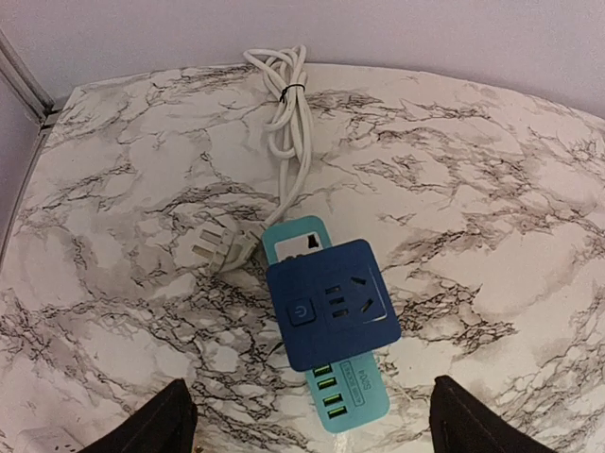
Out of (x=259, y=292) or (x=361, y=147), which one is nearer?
(x=259, y=292)

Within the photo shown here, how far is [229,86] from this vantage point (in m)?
0.343

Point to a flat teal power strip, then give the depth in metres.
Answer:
(354, 401), 0.193 metres

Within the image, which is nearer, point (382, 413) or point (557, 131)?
point (382, 413)

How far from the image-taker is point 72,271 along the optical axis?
10.00 inches

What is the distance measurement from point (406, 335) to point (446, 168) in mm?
173

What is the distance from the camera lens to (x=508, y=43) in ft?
1.002

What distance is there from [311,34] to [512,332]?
38.2 cm

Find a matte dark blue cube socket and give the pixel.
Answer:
(331, 304)

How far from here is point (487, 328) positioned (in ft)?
0.791

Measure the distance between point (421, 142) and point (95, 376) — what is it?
0.389m

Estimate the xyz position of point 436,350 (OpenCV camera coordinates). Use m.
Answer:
(0.104, 0.096, 0.235)

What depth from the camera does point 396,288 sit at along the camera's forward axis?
25.5cm

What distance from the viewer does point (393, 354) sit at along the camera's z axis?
0.234 metres

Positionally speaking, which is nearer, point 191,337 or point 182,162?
point 191,337

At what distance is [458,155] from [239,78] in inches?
10.51

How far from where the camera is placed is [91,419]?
20.3 centimetres

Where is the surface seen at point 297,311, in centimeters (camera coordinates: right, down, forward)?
(-0.6, 4.0, 15.8)

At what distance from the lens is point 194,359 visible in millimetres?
231
